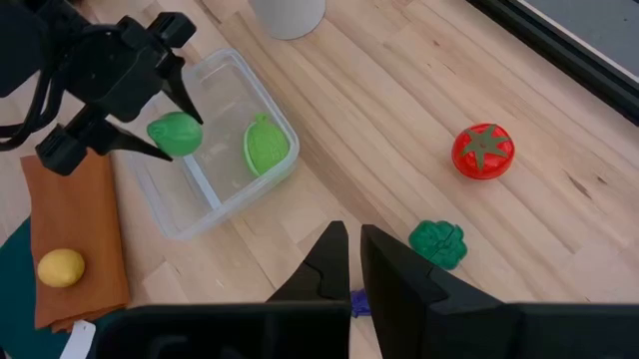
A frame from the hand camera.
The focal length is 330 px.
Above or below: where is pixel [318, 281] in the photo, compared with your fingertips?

below

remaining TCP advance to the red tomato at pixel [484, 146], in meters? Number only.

0.196

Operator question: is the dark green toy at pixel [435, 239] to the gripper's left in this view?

no

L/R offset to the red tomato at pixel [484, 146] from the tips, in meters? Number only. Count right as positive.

0.144

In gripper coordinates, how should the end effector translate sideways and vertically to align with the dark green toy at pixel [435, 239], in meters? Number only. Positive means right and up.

0.092, -0.090

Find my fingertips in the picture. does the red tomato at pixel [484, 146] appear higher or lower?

higher

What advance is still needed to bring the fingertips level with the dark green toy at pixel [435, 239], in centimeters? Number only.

15.2

